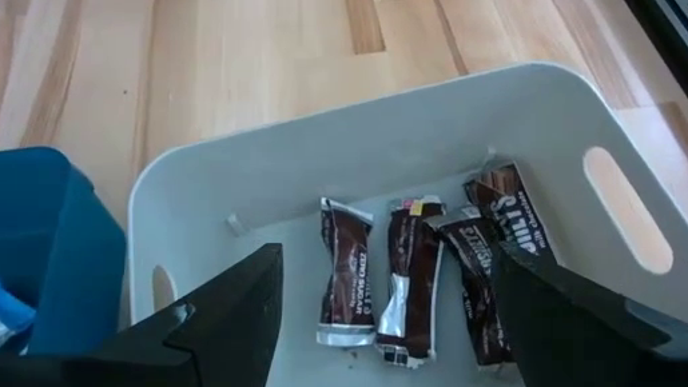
Am I, at my fingertips, closer than 8 cm to the grey tray at (627, 222)? no
